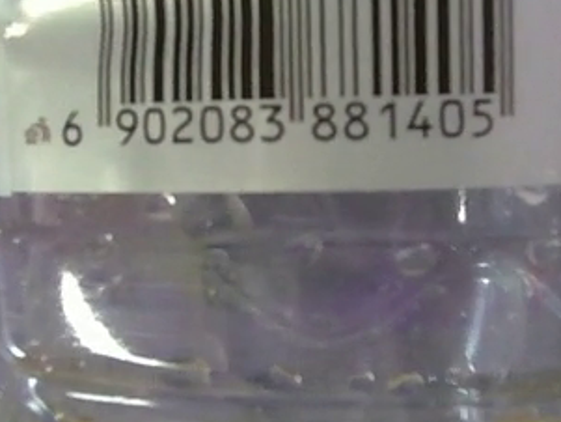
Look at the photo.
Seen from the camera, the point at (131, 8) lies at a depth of 6.6 centimeters.
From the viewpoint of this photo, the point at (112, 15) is 6.7 centimeters away.
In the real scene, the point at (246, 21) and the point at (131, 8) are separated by 1.1 centimeters, point to point.
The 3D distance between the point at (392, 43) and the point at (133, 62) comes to 2.4 centimeters.
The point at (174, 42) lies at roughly 6.6 centimeters from the camera.
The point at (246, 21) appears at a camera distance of 6.5 centimeters.
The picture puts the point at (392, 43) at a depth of 6.4 centimeters.
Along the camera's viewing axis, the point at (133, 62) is 6.7 centimeters out.
